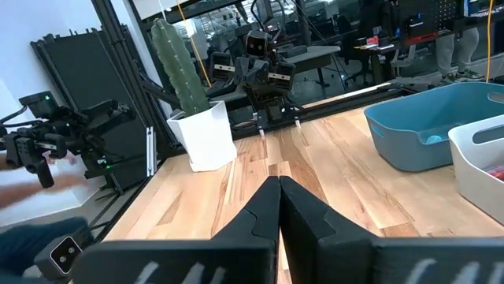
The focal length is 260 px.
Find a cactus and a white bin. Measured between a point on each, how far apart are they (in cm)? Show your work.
Cactus: at (174, 55), depth ≈ 56.4 cm
White bin: at (476, 157), depth ≈ 32.7 cm
Gap across the image ≈ 51.3 cm
Depth gap = 56.4 − 32.7 = 23.7 cm
Total distance = √(gap across the image² + depth gap²) = √(51.3² + 23.7²) = 56.5 cm
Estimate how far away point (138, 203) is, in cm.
55.4
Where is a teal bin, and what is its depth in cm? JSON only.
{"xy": [412, 121], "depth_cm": 48.1}
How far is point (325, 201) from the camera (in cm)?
38.8
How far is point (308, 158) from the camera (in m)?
0.531
